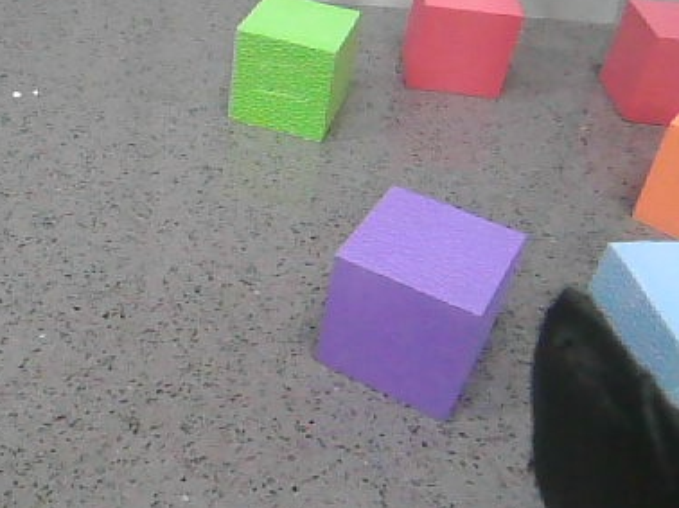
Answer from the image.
How far does the surface at x=390, y=478 lie from the point of view of this shot?
approx. 34.3 cm
which one is more distant the surface at x=114, y=106 or the surface at x=678, y=293
the surface at x=114, y=106
The surface at x=268, y=336: less than 70 cm from camera? True or false?
true
Does the surface at x=642, y=192 sit beyond the 100 cm mark from the camera? True or false?
false
How far back from the lens is the surface at x=324, y=142?
approx. 52.6 cm
